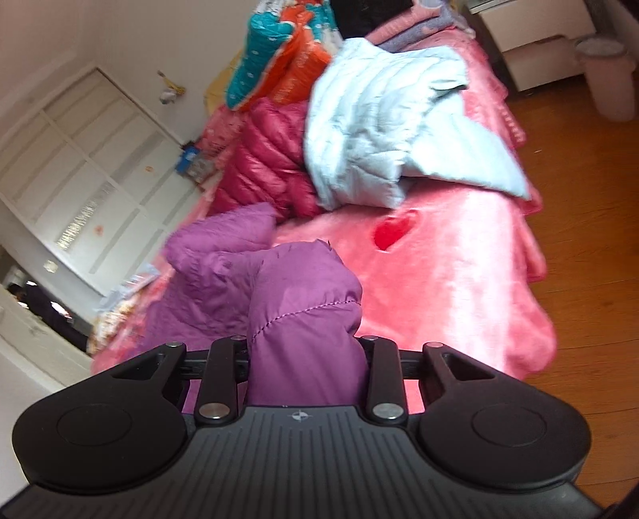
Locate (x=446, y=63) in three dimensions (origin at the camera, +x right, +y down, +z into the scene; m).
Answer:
(0.222, -0.336, 0.387)

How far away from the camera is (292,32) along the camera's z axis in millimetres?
907

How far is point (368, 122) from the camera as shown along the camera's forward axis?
36.1 centimetres

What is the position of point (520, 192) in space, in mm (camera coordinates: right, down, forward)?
(284, -95, 332)

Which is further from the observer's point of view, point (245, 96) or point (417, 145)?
point (245, 96)

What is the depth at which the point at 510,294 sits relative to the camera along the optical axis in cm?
26.4

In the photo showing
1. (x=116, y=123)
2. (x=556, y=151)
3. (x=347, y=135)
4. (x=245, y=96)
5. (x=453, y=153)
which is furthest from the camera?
(x=116, y=123)

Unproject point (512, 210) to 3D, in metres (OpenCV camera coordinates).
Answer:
(0.259, -0.066, 0.324)

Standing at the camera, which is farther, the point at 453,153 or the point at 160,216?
the point at 160,216

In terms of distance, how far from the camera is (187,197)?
8.553ft

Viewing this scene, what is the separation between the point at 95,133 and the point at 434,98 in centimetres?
285.4

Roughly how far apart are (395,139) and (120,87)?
120.88 inches

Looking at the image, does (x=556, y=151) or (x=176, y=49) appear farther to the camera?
(x=176, y=49)

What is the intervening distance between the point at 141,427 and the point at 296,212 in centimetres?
50.0

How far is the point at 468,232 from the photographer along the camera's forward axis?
283mm

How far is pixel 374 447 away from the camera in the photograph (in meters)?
0.049

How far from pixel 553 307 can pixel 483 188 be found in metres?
0.552

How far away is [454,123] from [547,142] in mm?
953

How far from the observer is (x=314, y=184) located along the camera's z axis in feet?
1.532

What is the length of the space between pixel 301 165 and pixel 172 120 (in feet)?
8.181

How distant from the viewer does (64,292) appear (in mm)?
2007

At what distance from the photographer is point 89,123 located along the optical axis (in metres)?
1.903

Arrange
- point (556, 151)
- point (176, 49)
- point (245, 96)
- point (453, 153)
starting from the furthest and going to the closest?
point (176, 49) → point (245, 96) → point (556, 151) → point (453, 153)
